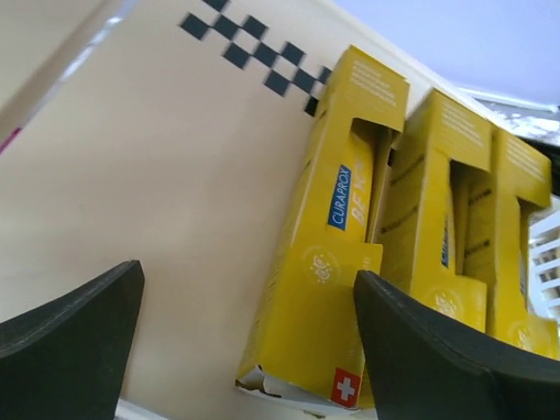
The camera sees the point at (322, 273) at a depth of fifteen centimetres.
The distance from the camera to the point at (257, 120) is twenty centimetres.
The point at (135, 198) sits sixteen centimetres from the camera.
As the crow flies, the point at (461, 199) to the point at (384, 145) is four centimetres.
The actual distance between the point at (107, 374) and the point at (322, 273) is close to eight centimetres.
Of the point at (256, 156) and the point at (107, 374), the camera is farther from the point at (256, 156).
The range from the camera to the point at (384, 145) is nineteen centimetres.
